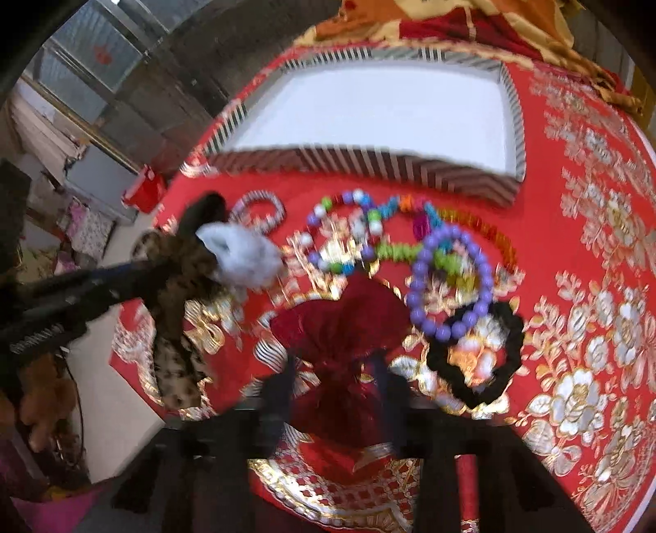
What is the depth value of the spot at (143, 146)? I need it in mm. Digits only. 1389
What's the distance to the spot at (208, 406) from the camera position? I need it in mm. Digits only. 188
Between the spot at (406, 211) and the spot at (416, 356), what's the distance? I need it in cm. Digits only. 10.4
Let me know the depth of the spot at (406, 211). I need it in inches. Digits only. 6.9
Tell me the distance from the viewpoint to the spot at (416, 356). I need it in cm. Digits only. 15.0
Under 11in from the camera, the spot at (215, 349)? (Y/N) Y
